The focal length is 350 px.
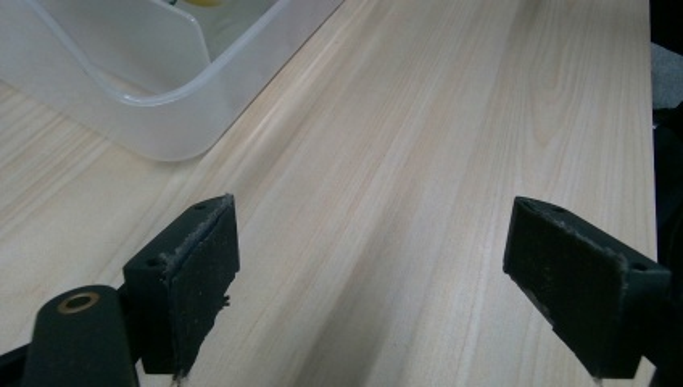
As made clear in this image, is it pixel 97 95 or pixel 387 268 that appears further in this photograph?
pixel 387 268

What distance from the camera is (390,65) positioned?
0.215 metres

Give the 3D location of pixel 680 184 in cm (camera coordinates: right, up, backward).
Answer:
(25.5, 0.7, -26.2)

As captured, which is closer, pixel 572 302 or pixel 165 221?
pixel 572 302

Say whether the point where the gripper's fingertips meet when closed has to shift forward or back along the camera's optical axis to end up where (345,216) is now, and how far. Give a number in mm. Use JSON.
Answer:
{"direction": "forward", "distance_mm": 49}

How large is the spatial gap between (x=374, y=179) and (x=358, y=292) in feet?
0.185

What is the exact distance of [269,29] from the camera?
14.9 centimetres

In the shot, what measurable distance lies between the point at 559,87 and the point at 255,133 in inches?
7.84

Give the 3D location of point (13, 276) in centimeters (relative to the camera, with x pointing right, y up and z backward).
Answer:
(-12.3, -3.1, -13.0)

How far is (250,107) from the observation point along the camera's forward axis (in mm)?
184

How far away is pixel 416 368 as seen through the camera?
0.137m

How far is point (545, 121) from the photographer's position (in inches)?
8.36

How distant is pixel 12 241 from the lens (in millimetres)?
136

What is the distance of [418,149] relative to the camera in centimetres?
18.8

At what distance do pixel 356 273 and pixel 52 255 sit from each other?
121mm

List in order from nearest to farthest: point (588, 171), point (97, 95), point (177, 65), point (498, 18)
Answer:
point (97, 95), point (177, 65), point (588, 171), point (498, 18)

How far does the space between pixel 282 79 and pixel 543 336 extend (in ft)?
0.590

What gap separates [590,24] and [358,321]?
11.47 inches

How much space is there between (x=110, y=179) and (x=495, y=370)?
18.2 centimetres

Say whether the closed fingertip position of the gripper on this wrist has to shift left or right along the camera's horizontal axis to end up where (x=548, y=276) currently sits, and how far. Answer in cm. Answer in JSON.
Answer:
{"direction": "right", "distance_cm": 3.6}

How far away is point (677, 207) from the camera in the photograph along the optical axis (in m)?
0.248

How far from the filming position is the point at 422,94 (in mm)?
207

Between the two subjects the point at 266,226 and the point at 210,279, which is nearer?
the point at 210,279

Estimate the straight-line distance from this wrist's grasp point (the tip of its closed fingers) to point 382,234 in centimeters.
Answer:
5.0

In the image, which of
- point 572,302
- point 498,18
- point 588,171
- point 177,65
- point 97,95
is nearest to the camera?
point 572,302

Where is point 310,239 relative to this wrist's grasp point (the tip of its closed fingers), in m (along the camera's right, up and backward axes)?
(-0.024, -0.013, -0.041)

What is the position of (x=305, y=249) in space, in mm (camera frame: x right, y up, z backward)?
(-16, -24, -152)
